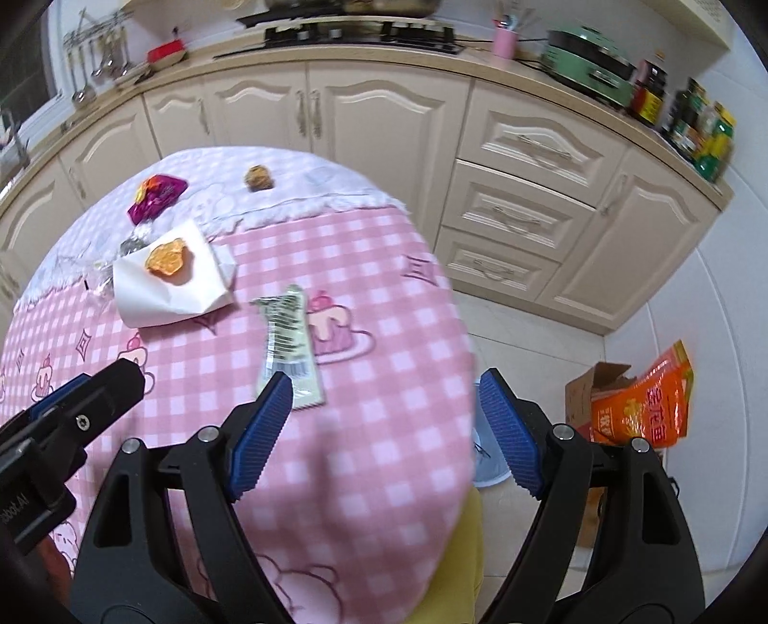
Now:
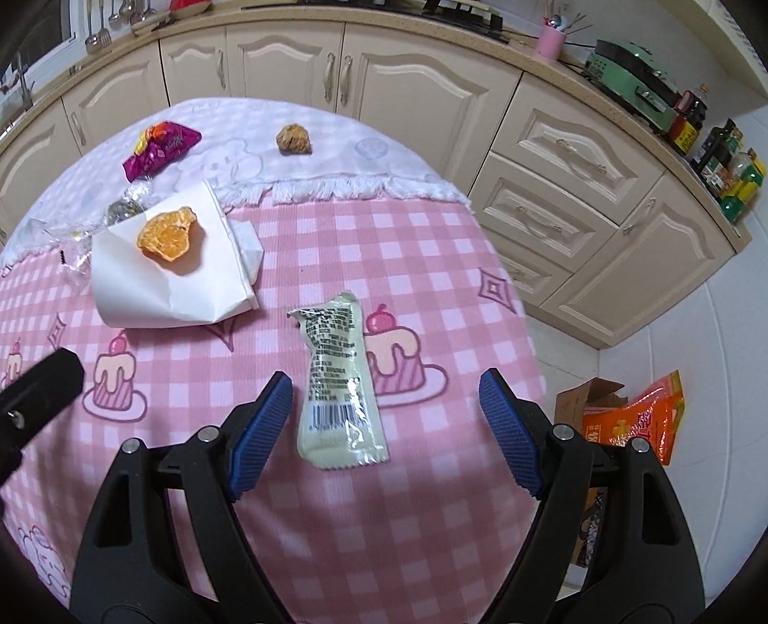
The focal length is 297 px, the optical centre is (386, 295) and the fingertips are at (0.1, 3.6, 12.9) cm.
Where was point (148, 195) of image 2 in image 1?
[150, 233]
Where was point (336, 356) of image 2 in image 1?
[285, 328]
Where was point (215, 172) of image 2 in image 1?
[200, 212]
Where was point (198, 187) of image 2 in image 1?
[187, 224]
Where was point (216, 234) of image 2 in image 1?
[201, 254]
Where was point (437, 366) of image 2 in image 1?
[365, 331]
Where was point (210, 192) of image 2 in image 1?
[196, 226]
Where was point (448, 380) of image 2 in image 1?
[375, 342]
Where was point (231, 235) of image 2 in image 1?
[212, 254]
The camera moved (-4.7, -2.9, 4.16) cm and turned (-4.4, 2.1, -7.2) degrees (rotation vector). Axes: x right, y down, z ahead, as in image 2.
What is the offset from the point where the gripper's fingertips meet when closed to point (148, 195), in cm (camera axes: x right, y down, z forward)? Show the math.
Same point in image 1: (150, 233)
Lens distortion: too large to triangulate
Depth by eye ≈ 16.8 cm
Right of the camera ≈ -18.9 cm
Down from the camera ≈ -8.0 cm
Offset = (right, down, depth) − fingertips = (-18.9, -8.0, 16.8) − (0.1, 3.6, 12.9) = (-19.0, -11.6, 3.9) cm
Between the fingers? no
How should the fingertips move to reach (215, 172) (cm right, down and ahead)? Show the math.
Same point in image 1: (200, 212)
Lens distortion: too large to triangulate
Depth by eye ≈ 18.9 cm
Right of the camera ≈ -13.3 cm
Down from the camera ≈ -9.6 cm
Offset = (right, down, depth) − fingertips = (-13.3, -9.6, 18.9) − (0.1, 3.6, 12.9) = (-13.4, -13.2, 6.0) cm
Between the fingers? no
